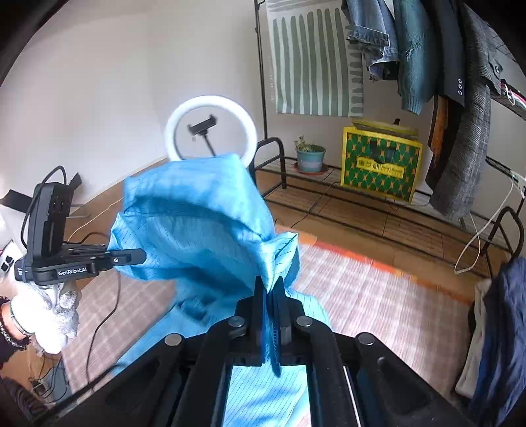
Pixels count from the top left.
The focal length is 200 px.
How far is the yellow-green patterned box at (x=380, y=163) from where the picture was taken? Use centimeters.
68.4
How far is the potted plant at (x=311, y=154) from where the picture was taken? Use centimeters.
90.6
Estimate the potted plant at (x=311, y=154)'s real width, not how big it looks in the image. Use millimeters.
132
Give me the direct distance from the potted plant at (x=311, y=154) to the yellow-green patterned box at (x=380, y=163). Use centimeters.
33.9
